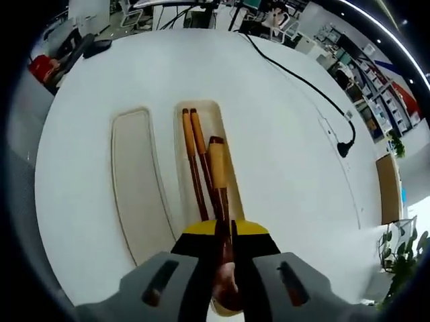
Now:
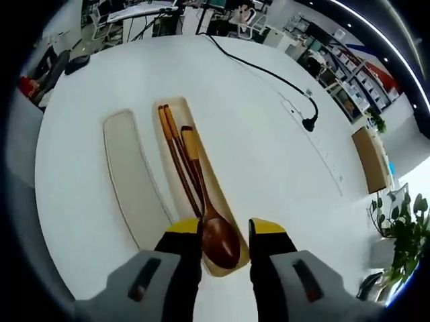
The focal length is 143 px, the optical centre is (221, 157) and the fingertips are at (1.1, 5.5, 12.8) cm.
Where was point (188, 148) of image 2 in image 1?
[214, 167]
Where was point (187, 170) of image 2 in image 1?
[209, 195]
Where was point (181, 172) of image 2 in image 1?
[200, 193]
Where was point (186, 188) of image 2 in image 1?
[202, 209]
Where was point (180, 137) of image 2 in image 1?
[206, 150]
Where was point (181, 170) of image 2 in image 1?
[201, 191]
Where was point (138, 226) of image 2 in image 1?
[136, 239]
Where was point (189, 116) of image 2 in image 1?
[219, 125]
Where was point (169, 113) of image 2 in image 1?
[196, 120]
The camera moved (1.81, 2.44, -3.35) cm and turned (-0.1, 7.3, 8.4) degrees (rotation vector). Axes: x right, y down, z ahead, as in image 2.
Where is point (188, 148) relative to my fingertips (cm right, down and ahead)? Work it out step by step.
Match in image 1: (214, 167)
Lens distortion: small
Corrected for the turn = (214, 167) rotated by (0.1, -7.3, -8.4) degrees = (197, 169)
Disparity in y = 169 - 148 = 21 px
Pixels from centre = 169 - 157 = 12 px
Depth = (focal length * move down - pixels from centre * move ahead) / disparity = (143 * 2.44 - 12 * (-3.35)) / 21 = (348.92 - (-40.2)) / 21 = 389.12 / 21 = 18.5 cm
Right of the camera = (x - centre x) * depth / focal length = (188 - 221) * 18.5 / 143 = -4.3 cm
Down from the camera = (y - centre y) * depth / focal length = (148 - 157) * 18.5 / 143 = -1.2 cm
Offset = (right, down, depth) - fingertips = (-4.3, -1.2, 18.5) - (1.1, 5.5, 12.8) = (-5.4, -6.7, 5.7) cm
Between the fingers? no
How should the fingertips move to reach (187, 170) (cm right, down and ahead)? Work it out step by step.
Match in image 1: (209, 195)
Lens distortion: small
Corrected for the turn = (209, 195) rotated by (0.1, -7.3, -8.4) degrees = (196, 198)
Disparity in y = 198 - 170 = 28 px
Pixels from centre = 198 - 157 = 41 px
Depth = (focal length * move down - pixels from centre * move ahead) / disparity = (143 * 2.44 - 41 * (-3.35)) / 28 = (348.92 - (-137.35)) / 28 = 486.27 / 28 = 17.4 cm
Right of the camera ≈ -4.3 cm
Down from the camera ≈ 1.6 cm
Offset = (right, down, depth) - fingertips = (-4.3, 1.6, 17.4) - (1.1, 5.5, 12.8) = (-5.4, -3.9, 4.6) cm
Between the fingers? no
